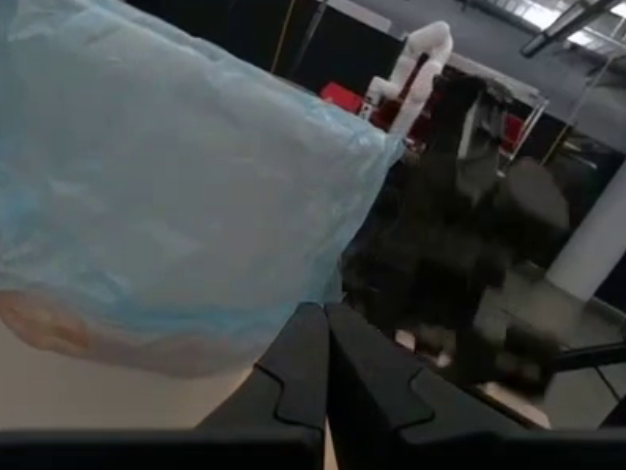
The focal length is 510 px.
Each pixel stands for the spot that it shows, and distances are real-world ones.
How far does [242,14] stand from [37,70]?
431.3 cm

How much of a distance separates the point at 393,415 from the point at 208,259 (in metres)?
0.151

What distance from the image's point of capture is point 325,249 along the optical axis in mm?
226

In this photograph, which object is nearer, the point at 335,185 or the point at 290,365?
the point at 290,365

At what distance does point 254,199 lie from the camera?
20.3 centimetres

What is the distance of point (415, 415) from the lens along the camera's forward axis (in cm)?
6.2

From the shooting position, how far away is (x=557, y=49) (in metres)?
4.625

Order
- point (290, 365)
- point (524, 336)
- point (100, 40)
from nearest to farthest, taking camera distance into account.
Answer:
point (290, 365) → point (100, 40) → point (524, 336)

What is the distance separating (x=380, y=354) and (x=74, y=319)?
151mm

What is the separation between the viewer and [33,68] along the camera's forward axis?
194 millimetres

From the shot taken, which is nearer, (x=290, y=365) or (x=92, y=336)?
(x=290, y=365)

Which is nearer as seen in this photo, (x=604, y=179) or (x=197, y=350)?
(x=197, y=350)

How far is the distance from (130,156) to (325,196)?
80 millimetres

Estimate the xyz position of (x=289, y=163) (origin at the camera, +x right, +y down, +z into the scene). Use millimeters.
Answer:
(-10, -29, 204)

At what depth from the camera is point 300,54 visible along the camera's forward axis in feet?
13.243

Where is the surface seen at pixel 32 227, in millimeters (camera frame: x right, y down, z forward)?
(-112, -3, 196)

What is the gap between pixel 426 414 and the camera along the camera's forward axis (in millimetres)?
63

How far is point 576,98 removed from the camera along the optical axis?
4668 mm

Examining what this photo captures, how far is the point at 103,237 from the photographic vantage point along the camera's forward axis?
0.197 metres

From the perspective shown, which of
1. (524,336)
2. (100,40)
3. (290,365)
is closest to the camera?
(290,365)

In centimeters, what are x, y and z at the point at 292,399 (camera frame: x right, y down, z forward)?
(-0.3, 2.1, 6.5)

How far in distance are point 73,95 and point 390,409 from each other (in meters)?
0.182

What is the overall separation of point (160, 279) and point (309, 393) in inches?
5.80
